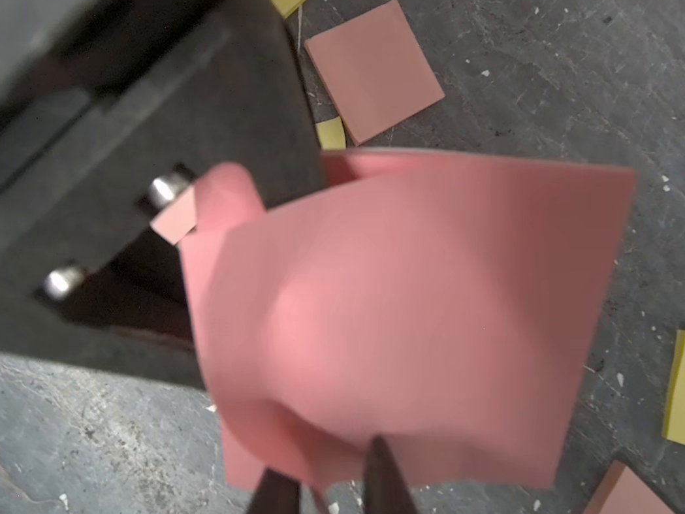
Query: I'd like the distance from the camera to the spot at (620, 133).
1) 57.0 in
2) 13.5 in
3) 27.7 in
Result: 2
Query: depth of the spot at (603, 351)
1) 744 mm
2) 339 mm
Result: 2
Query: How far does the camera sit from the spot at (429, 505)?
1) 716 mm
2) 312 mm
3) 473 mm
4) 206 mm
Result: 2
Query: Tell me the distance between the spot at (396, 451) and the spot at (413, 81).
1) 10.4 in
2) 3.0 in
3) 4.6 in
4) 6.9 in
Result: 1
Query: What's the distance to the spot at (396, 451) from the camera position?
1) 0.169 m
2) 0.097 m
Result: 2
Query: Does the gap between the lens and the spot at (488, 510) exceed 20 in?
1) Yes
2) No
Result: 2
